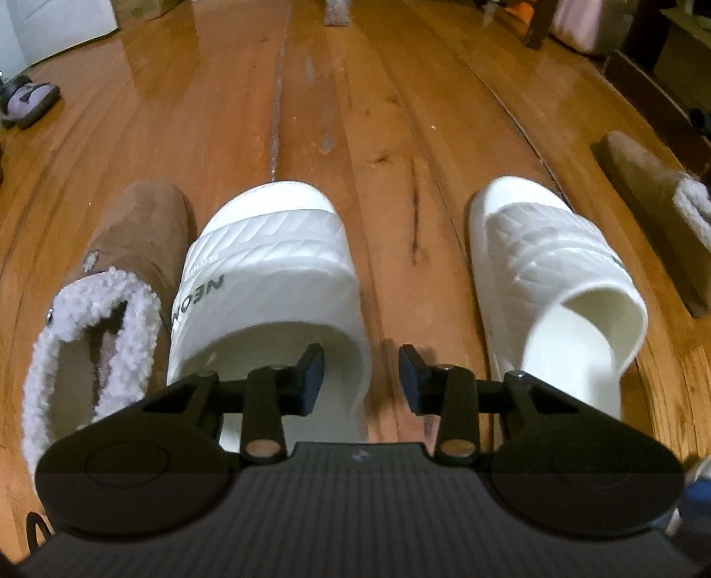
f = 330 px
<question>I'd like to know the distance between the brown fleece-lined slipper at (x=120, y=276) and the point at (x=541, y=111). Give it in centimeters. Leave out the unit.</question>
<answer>47.2</answer>
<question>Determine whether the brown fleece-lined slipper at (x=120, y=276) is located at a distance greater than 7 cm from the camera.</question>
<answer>yes</answer>
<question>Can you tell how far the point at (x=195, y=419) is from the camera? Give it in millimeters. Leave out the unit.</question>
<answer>66</answer>
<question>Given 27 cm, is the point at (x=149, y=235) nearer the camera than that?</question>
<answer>yes</answer>
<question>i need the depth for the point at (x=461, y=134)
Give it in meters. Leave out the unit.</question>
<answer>0.302</answer>
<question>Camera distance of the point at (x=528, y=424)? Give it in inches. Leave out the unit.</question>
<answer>2.5</answer>
